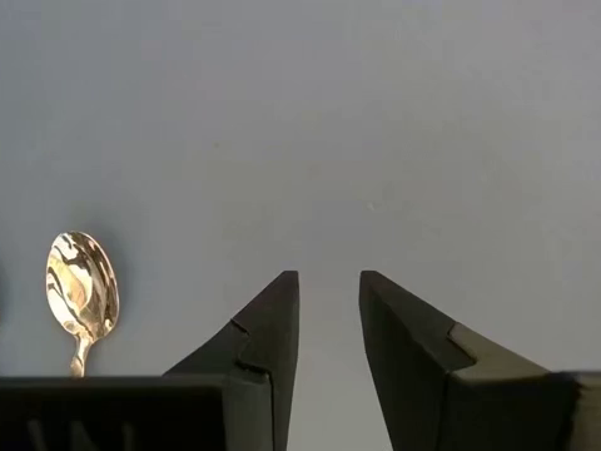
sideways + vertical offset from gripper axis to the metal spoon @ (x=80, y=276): left: 109 mm, down: 30 mm
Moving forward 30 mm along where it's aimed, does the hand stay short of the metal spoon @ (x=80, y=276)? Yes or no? yes
